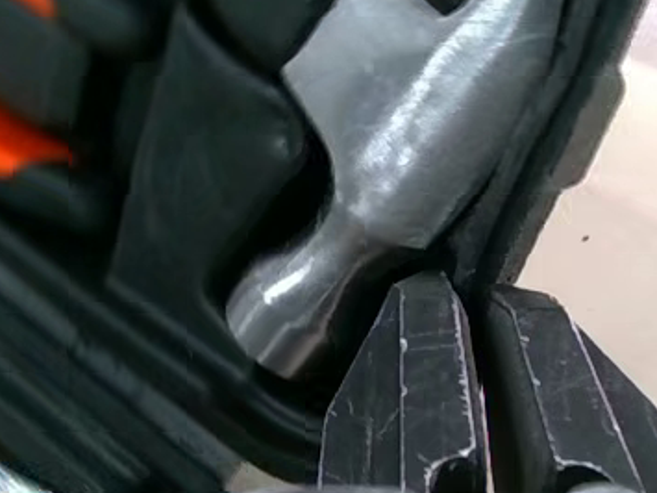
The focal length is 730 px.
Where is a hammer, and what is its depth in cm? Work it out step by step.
Location: (413, 93)
Endpoints: (314, 32), (500, 157)
Apparent size = sqrt((500 - 314)^2 + (157 - 32)^2) = 224 px
Actual size ≈ 3.0 cm
Distance from the camera = focal length * actual size / apparent size = 730 * 3.0 / 224 = 9.8 cm
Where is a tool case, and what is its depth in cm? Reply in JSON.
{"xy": [73, 338], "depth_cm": 12.8}
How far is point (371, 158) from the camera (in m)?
0.094
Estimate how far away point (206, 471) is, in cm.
12.6
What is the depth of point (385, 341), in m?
0.081
